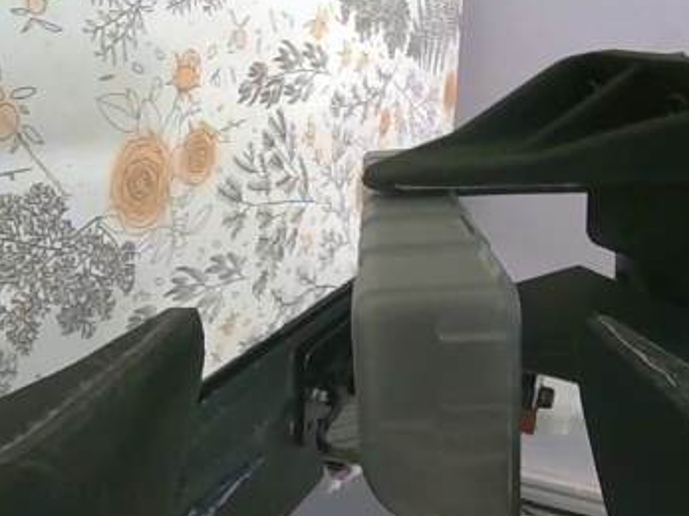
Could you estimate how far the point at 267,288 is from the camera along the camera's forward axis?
44.9 centimetres

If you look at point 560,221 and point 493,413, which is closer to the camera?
point 493,413

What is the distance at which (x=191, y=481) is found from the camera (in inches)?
16.04

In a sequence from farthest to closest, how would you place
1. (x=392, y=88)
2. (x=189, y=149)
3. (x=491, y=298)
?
1. (x=392, y=88)
2. (x=189, y=149)
3. (x=491, y=298)

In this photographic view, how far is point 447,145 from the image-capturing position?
0.651 feet

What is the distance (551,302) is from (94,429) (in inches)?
5.87

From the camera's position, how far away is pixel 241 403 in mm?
444

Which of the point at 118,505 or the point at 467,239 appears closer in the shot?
the point at 118,505

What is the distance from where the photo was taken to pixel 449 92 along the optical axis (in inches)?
29.18

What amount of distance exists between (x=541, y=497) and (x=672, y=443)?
2.684ft

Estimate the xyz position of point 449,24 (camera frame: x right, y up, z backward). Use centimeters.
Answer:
(9.7, 21.5, -70.8)

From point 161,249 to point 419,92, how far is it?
364 millimetres

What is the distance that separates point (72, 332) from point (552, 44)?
1.941 ft

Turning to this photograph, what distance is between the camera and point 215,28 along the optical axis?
14.24 inches

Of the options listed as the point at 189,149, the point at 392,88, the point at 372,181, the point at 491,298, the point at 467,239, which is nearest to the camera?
the point at 491,298

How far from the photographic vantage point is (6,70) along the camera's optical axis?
0.841 ft

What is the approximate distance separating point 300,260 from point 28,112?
23.6 cm

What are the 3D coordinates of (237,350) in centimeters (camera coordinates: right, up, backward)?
(-5.7, -5.0, -42.7)

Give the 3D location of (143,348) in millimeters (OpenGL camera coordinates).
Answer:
(-30, -14, -122)

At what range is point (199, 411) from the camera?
40.5 centimetres

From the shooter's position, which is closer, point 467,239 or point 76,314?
point 467,239

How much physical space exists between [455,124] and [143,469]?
72.0 cm

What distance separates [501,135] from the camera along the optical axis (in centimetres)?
20.3
